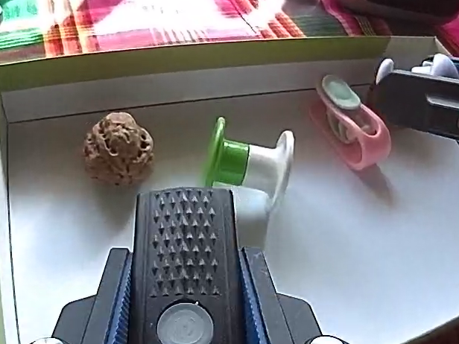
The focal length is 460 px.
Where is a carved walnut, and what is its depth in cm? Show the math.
Location: (117, 150)
Edges: (118, 112), (118, 185)
Span in the image = 185 - 112 = 73 px
Actual span ~ 2.8 cm
Distance from the camera = focal length * actual span / span in the image = 460 * 2.8 / 73 = 17.6 cm
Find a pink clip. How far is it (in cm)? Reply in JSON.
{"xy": [352, 123], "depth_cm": 20.1}
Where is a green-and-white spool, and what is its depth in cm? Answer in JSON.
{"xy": [247, 164], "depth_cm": 17.4}
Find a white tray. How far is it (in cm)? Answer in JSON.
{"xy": [370, 272], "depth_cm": 17.5}
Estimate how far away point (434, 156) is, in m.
0.221
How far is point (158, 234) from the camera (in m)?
0.115
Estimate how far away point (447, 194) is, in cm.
20.5
